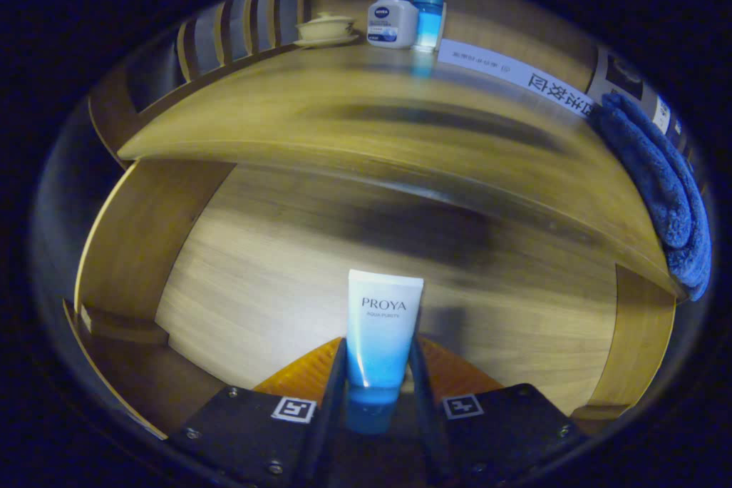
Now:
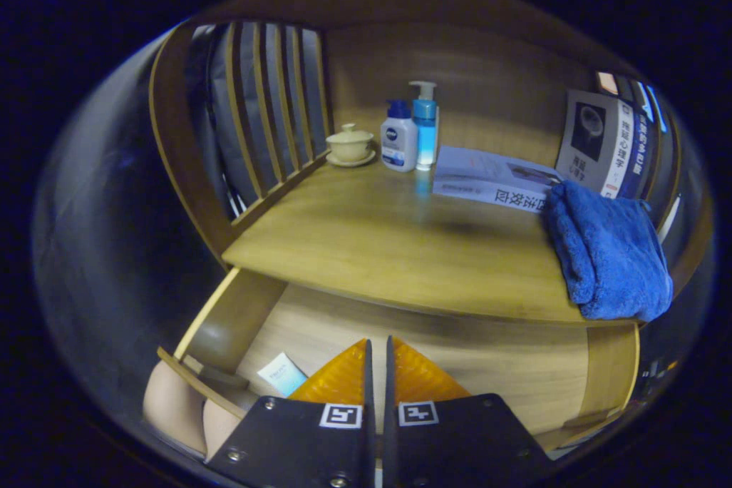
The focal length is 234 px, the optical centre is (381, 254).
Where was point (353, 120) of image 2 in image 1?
[335, 10]
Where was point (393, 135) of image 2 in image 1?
[383, 12]
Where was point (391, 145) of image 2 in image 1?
[380, 23]
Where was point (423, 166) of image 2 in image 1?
[422, 48]
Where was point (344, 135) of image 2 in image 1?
[320, 19]
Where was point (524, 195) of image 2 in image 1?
[567, 90]
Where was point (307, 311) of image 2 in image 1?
[244, 230]
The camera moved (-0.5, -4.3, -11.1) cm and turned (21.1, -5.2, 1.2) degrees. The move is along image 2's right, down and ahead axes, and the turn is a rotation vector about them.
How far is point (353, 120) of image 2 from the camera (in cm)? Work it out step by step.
Same point in image 1: (335, 10)
Lens distortion: too large to triangulate
Depth ≈ 38.8 cm
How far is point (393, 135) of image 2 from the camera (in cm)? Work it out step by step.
Same point in image 1: (383, 12)
Lens distortion: too large to triangulate
Depth ≈ 31.4 cm
